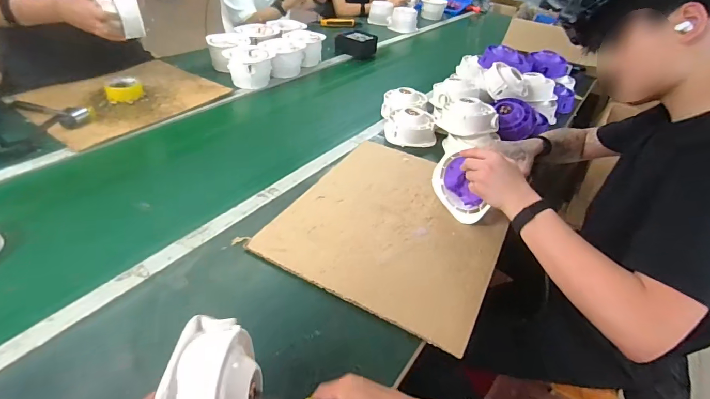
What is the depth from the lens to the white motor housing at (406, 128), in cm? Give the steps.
Edge pixels: (383, 128), (434, 128)
True size across the view ≈ 13.0 cm
Size in the image = 434 - 383 = 51 px
Focal length ≈ 400 px
Depth = focal length × true size / size in the image = 400 × 13.0 / 51 = 102.0 cm
